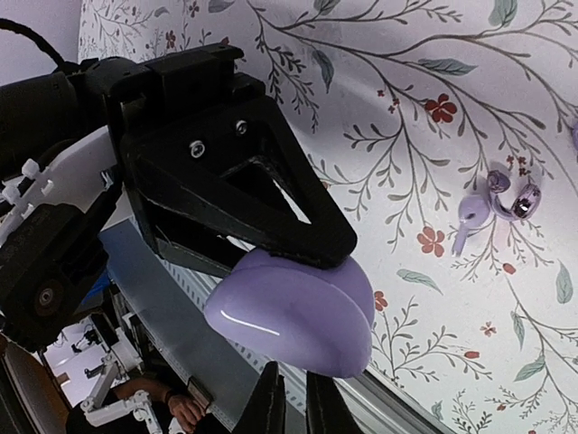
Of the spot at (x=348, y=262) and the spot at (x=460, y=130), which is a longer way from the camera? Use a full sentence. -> As for the spot at (x=348, y=262) and the spot at (x=460, y=130), the farther away is the spot at (x=460, y=130).
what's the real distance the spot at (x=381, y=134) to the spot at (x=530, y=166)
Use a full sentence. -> The straight-line distance between the spot at (x=381, y=134) and the spot at (x=530, y=166) is 8.2 centimetres.
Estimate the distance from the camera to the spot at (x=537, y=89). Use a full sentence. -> From the lens, the spot at (x=537, y=89) is about 10.0 centimetres away.
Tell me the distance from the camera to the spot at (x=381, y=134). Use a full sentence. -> In this image, the depth of the spot at (x=381, y=134) is roughly 16.1 centimetres.
